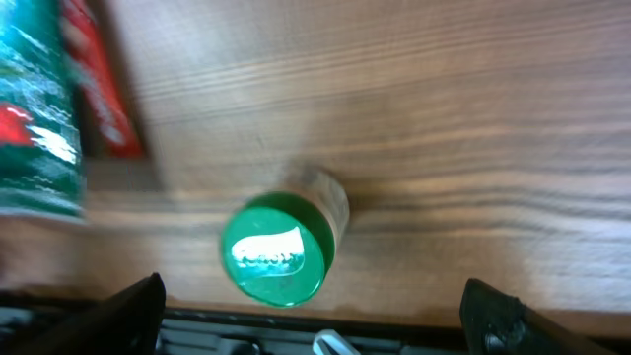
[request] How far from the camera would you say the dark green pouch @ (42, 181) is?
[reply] Roughly 25.4 cm.
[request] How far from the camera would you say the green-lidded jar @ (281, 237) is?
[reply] Roughly 17.1 cm.
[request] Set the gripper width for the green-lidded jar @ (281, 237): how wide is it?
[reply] Just about 5.8 cm.
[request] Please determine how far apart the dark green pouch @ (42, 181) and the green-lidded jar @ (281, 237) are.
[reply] ~21.8 cm
